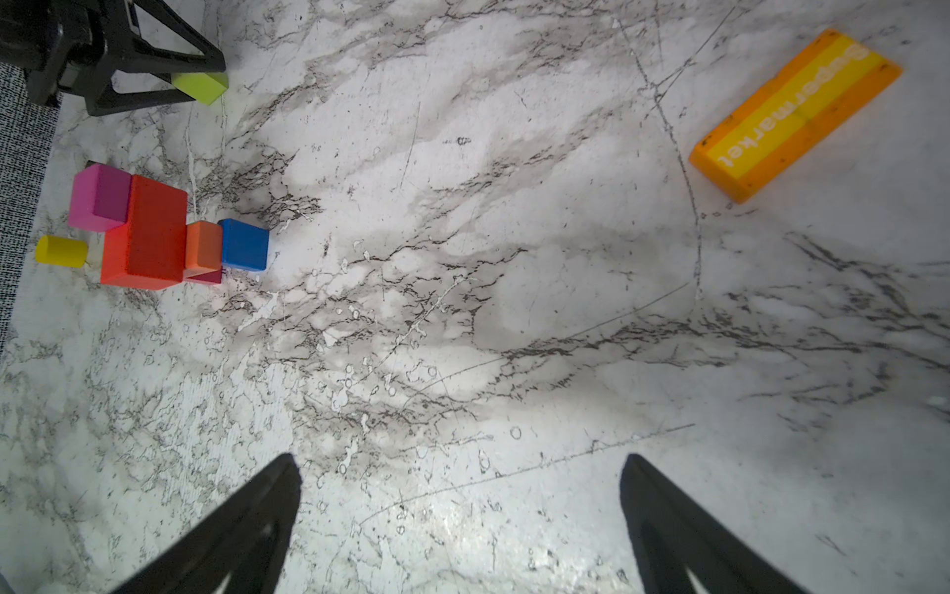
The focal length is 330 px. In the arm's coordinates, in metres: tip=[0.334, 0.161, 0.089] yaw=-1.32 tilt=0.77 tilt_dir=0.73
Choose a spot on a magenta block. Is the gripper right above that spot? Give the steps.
Magenta block: at (98, 198)
Spot straight below the gripper: (520, 424)
Gap right in the picture ≈ -0.214 m
Gap up in the picture ≈ 0.112 m
Picture right, in the arm's axes = (cos(yaw), sin(yaw)) = (cos(-1.32), sin(-1.32)) = (0.248, -0.969)
Picture up, in the arm's axes = (-sin(yaw), cos(yaw)) = (0.969, 0.248)
Move = gap right · picture right + gap up · picture up = -0.214 · (0.248, -0.969) + 0.112 · (0.969, 0.248) = (0.055, 0.235) m
New position = tip + move = (0.334, 0.161) + (0.055, 0.235) = (0.389, 0.396) m
Distance to move = √(0.055² + 0.235²) = 0.241 m
Lined up (within 0.02 m)? 0.241 ≥ 0.02, so no
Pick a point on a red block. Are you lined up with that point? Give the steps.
Red block: at (146, 236)
Spot straight below the gripper: (520, 424)
Gap right in the picture ≈ -0.211 m
Gap up in the picture ≈ 0.098 m
Picture right, in the arm's axes = (cos(yaw), sin(yaw)) = (cos(-1.32), sin(-1.32)) = (0.248, -0.969)
Picture up, in the arm's axes = (-sin(yaw), cos(yaw)) = (0.969, 0.248)
Move = gap right · picture right + gap up · picture up = -0.211 · (0.248, -0.969) + 0.098 · (0.969, 0.248) = (0.043, 0.229) m
New position = tip + move = (0.334, 0.161) + (0.043, 0.229) = (0.377, 0.390) m
Distance to move = √(0.043² + 0.229²) = 0.233 m
Lined up (within 0.02 m)? 0.233 ≥ 0.02, so no
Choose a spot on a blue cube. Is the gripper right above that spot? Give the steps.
Blue cube: at (245, 245)
Spot straight below the gripper: (520, 424)
Gap right in the picture ≈ -0.193 m
Gap up in the picture ≈ 0.104 m
Picture right, in the arm's axes = (cos(yaw), sin(yaw)) = (cos(-1.32), sin(-1.32)) = (0.248, -0.969)
Picture up, in the arm's axes = (-sin(yaw), cos(yaw)) = (0.969, 0.248)
Move = gap right · picture right + gap up · picture up = -0.193 · (0.248, -0.969) + 0.104 · (0.969, 0.248) = (0.053, 0.213) m
New position = tip + move = (0.334, 0.161) + (0.053, 0.213) = (0.387, 0.374) m
Distance to move = √(0.053² + 0.213²) = 0.219 m
Lined up (within 0.02 m)? 0.219 ≥ 0.02, so no
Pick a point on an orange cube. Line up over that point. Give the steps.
Orange cube: at (204, 246)
Spot straight below the gripper: (520, 424)
Gap right in the picture ≈ -0.197 m
Gap up in the picture ≈ 0.097 m
Picture right, in the arm's axes = (cos(yaw), sin(yaw)) = (cos(-1.32), sin(-1.32)) = (0.248, -0.969)
Picture up, in the arm's axes = (-sin(yaw), cos(yaw)) = (0.969, 0.248)
Move = gap right · picture right + gap up · picture up = -0.197 · (0.248, -0.969) + 0.097 · (0.969, 0.248) = (0.045, 0.215) m
New position = tip + move = (0.334, 0.161) + (0.045, 0.215) = (0.379, 0.376) m
Distance to move = √(0.045² + 0.215²) = 0.220 m
Lined up before the move (within 0.02 m)? 0.220 ≥ 0.02, so no
